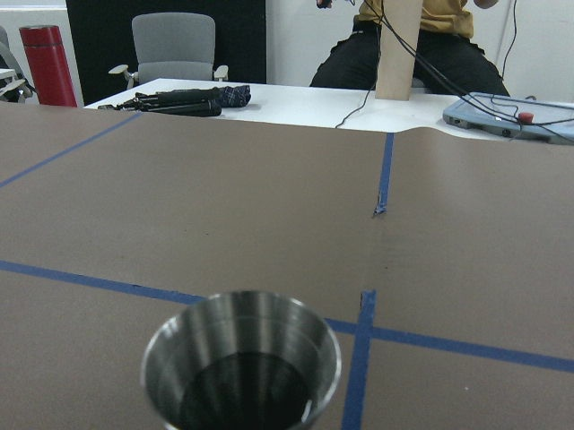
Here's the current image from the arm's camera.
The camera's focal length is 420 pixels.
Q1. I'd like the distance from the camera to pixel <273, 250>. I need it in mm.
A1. 347 millimetres

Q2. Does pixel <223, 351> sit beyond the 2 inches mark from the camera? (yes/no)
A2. Yes

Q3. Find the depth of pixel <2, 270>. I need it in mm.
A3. 325 millimetres

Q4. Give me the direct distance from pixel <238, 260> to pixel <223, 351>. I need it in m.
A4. 0.210 metres

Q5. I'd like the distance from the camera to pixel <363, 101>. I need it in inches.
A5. 44.9 inches

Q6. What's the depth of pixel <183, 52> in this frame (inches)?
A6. 88.9 inches

